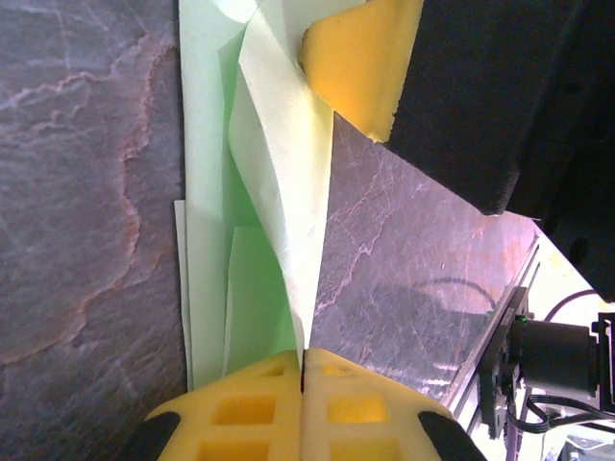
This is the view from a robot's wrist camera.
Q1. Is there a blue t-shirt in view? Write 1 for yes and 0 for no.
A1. 0

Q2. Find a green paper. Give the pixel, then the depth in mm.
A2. (259, 192), 92 mm

